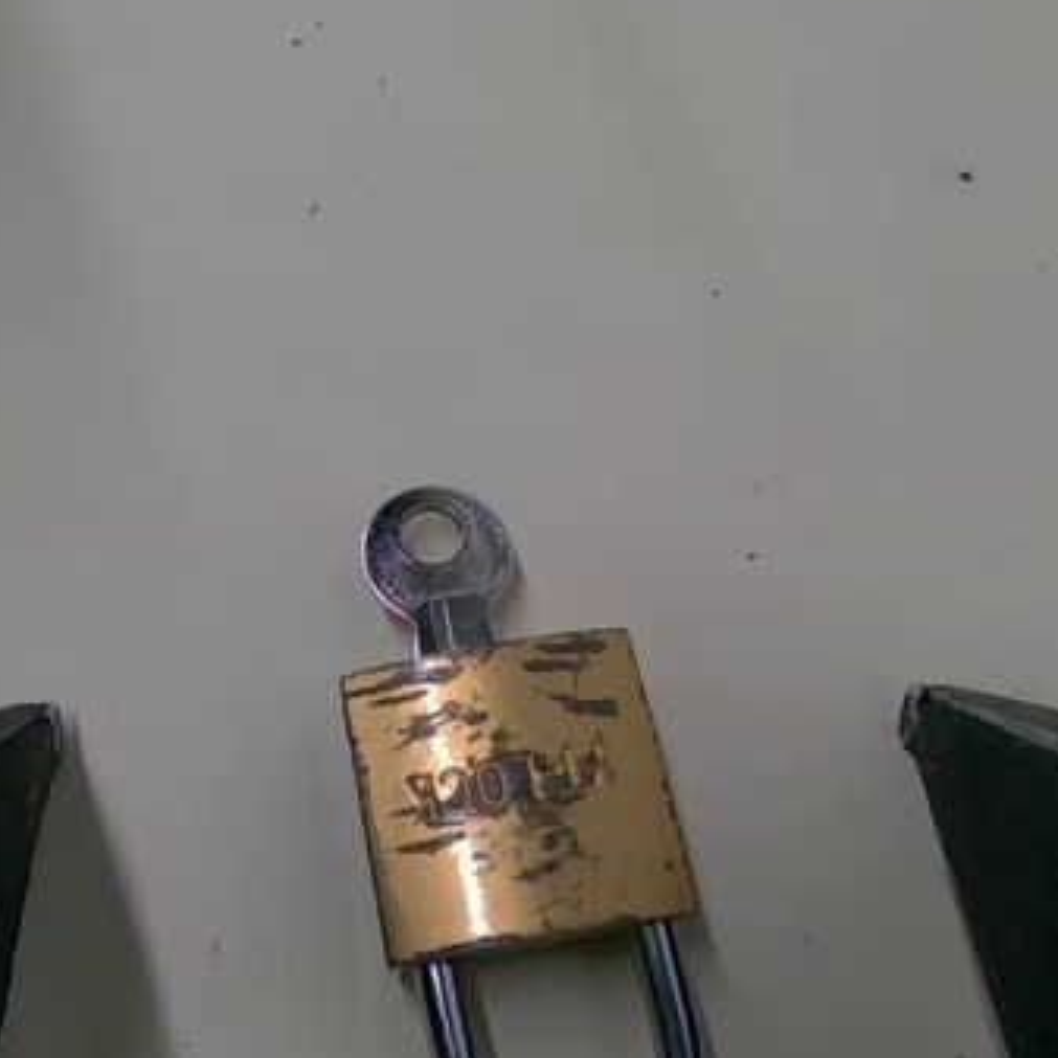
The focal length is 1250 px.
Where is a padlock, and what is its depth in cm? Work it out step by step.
Pixel: (519, 814)
Opposite edges: (370, 871), (672, 811)
Size in the image = sqrt((672 - 370)^2 + (871 - 811)^2) = 308 px
Physical size ≈ 2.3 cm
Distance from the camera = focal length * physical size / size in the image = 1250 * 2.3 / 308 = 9.3 cm
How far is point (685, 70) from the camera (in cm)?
13.0
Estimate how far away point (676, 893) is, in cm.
9.2
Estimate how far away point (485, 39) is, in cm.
13.1
